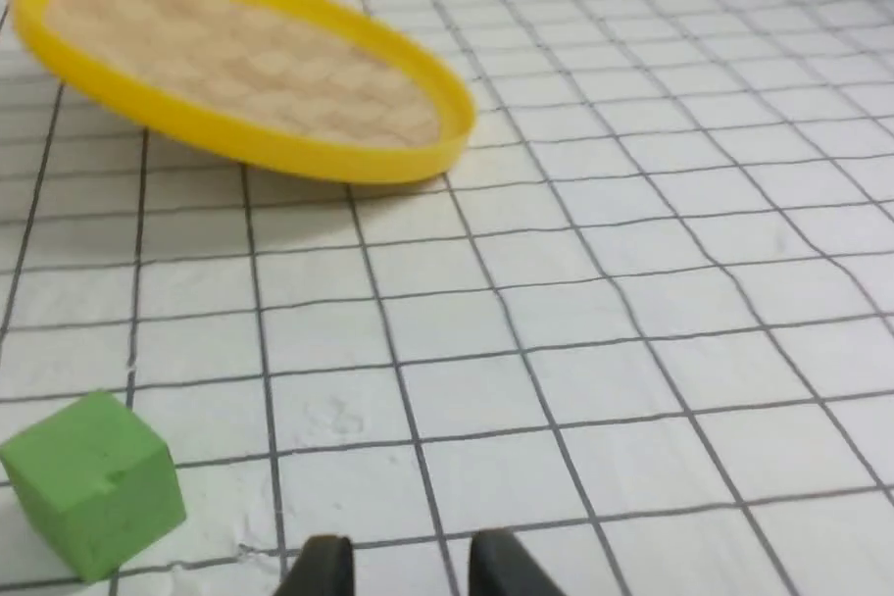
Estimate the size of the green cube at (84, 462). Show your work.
True span ≈ 4.6 cm
Endpoints: (53, 415), (142, 549)
Apparent span = sqrt((142 - 53)^2 + (549 - 415)^2) = 161 px
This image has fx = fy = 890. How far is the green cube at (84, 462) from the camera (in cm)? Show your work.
Depth = focal length * true span / apparent span = 890 * 4.6 / 161 = 25.4 cm
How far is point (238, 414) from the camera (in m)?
0.308
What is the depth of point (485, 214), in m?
0.408
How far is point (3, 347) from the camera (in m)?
0.335
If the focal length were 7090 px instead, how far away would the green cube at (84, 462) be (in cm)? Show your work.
Depth = focal length * true span / apparent span = 7090 * 4.6 / 161 = 202.6 cm
